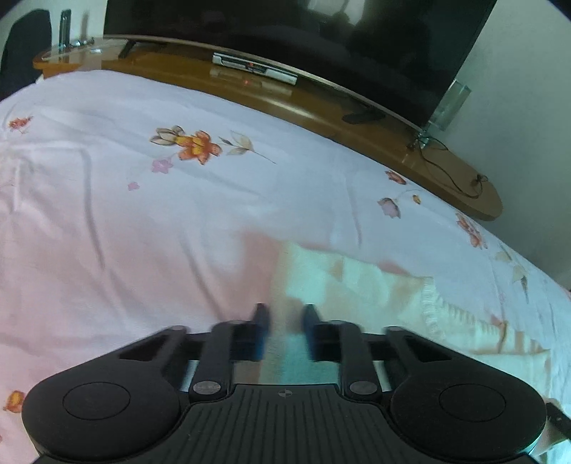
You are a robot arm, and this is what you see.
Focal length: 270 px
**Does the surface at (293, 381) sit beyond the 3.6 in mark from the camera? (yes/no)**
yes

**From the camera, how far is the surface at (132, 293)? Answer in inches.**
about 5.4 in

**How far back is the surface at (495, 251) relative to the surface at (237, 279), as seen by the camera? Answer in inches.**
about 6.6 in

